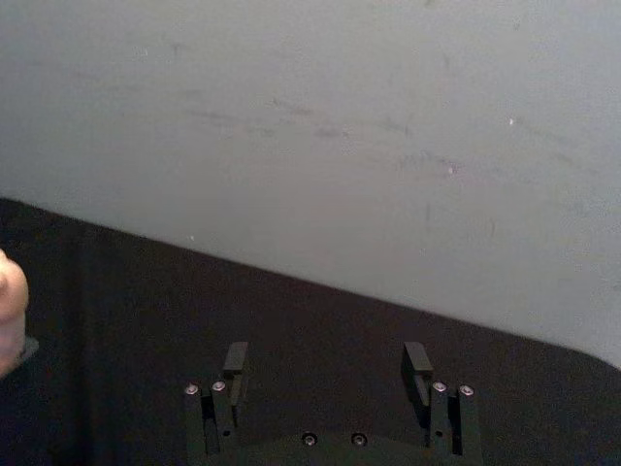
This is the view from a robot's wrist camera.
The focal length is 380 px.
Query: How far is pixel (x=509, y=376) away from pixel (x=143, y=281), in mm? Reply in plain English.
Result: The distance of pixel (x=509, y=376) from pixel (x=143, y=281) is about 360 mm.
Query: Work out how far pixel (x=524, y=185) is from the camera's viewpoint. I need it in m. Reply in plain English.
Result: The distance from the camera to pixel (x=524, y=185) is 0.341 m.
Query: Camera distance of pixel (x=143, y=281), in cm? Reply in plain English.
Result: From the lens, pixel (x=143, y=281) is about 38.4 cm away.
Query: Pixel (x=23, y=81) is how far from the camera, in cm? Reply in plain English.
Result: In this image, the depth of pixel (x=23, y=81) is roughly 42.0 cm.
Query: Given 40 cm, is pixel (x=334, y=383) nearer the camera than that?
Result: Yes.
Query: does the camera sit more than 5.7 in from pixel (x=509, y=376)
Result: Yes.
